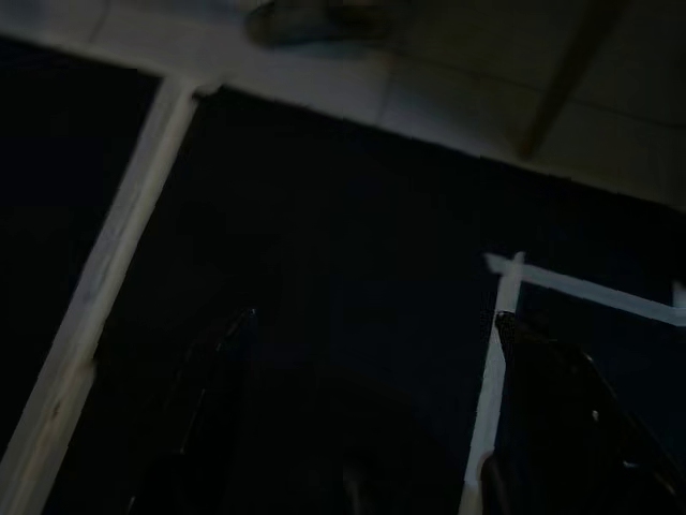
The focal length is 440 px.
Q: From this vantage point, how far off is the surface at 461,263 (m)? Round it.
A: 0.71 meters
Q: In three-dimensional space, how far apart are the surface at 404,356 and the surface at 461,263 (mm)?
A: 178 millimeters
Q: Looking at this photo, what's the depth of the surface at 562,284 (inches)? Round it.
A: 28 inches
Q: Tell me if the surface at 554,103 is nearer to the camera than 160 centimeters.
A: Yes
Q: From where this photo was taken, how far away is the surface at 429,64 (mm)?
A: 839 millimeters
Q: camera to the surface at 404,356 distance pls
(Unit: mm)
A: 650 millimeters
